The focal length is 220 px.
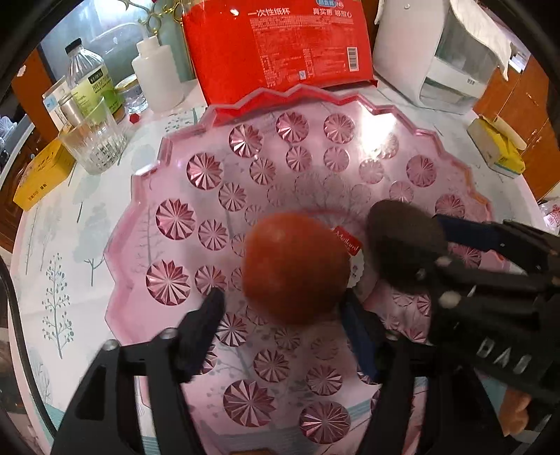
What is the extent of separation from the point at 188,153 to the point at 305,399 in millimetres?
181

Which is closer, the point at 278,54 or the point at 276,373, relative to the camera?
the point at 276,373

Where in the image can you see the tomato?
(296, 268)

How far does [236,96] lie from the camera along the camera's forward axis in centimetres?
20.6

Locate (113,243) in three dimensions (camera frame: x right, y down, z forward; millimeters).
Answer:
(-95, 3, 97)

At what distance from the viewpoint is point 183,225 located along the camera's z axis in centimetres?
13.7

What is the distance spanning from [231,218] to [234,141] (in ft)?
0.210

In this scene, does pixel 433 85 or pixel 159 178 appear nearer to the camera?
pixel 159 178

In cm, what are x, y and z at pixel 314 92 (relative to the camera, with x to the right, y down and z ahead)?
(3.2, -12.8, 15.8)

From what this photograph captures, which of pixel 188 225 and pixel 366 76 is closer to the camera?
pixel 188 225

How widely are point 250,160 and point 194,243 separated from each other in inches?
3.23

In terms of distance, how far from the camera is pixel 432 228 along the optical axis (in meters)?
0.108

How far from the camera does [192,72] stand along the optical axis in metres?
0.310

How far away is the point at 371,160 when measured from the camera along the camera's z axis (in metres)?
0.177

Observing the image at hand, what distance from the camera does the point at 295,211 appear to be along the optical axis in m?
0.183

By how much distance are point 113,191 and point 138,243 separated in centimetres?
16.0

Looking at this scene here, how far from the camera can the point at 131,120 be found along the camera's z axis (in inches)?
9.87

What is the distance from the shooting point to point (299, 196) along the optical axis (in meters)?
0.185
